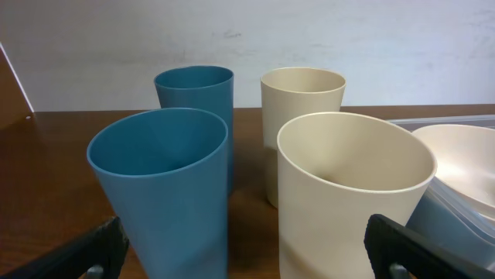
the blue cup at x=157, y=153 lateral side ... Left
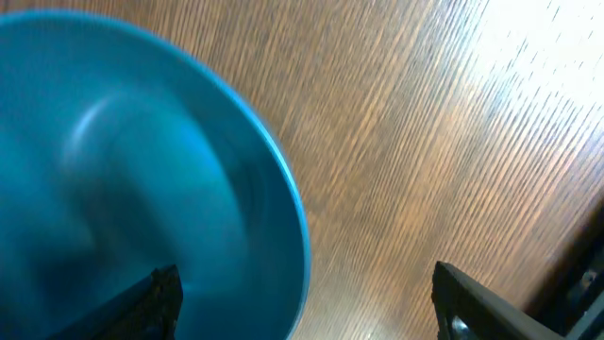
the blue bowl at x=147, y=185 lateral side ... Left
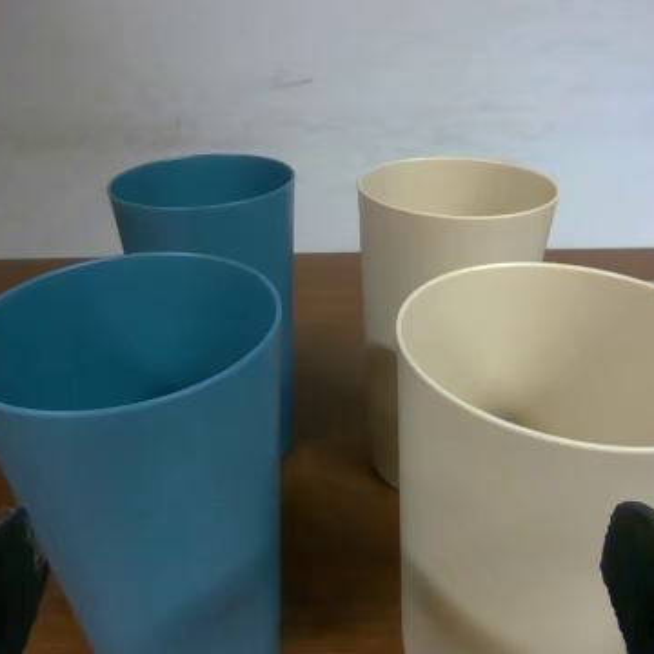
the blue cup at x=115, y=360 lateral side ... Left
